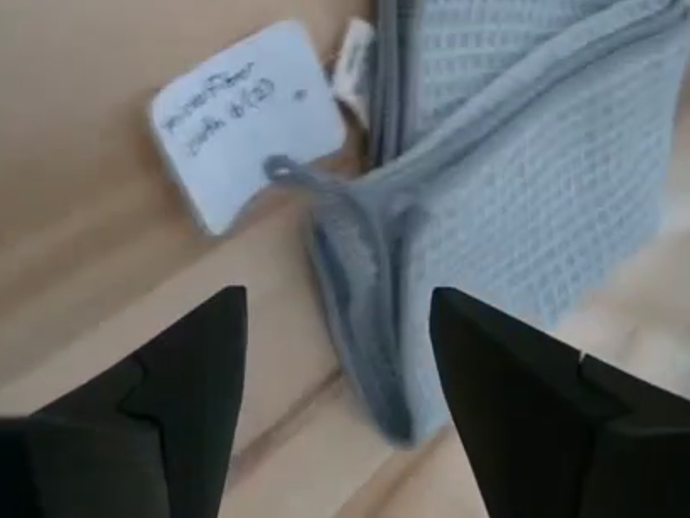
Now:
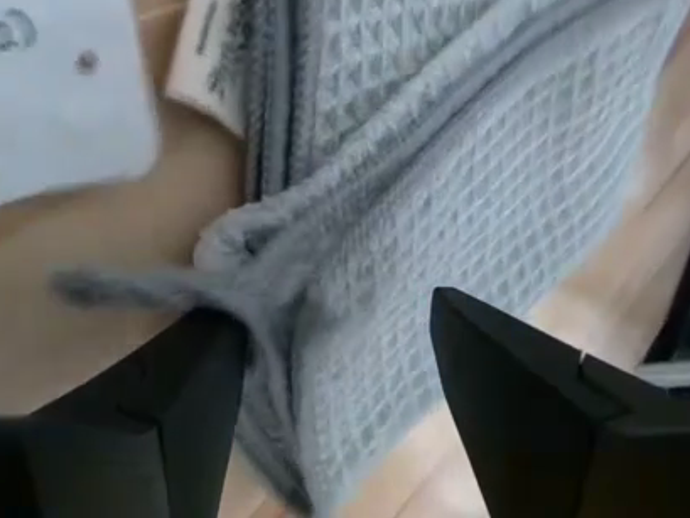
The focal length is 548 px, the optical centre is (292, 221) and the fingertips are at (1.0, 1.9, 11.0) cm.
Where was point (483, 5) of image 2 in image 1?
[521, 54]
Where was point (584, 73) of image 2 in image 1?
[603, 102]
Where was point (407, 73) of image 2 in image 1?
[471, 92]
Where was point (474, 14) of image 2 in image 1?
[515, 59]
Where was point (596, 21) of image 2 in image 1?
[606, 66]
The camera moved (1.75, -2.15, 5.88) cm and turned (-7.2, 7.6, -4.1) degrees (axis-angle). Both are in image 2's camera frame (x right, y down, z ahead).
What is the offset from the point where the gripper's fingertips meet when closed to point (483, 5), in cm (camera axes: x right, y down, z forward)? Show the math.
Match in image 1: (521, 54)
Lens distortion: too large to triangulate
Depth by eye: about 12.9 cm
Right of the camera = (x - centre x) * depth / focal length = (483 - 292) * 12.9 / 548 = 4.5 cm
Down from the camera = (y - centre y) * depth / focal length = (5 - 221) * 12.9 / 548 = -5.1 cm
From the fingertips = (right, down, depth) - fingertips = (4.5, -5.1, 12.9) - (1.0, 1.9, 11.0) = (3.5, -7.0, 1.9) cm
Would the fingertips close on that exact spot? no
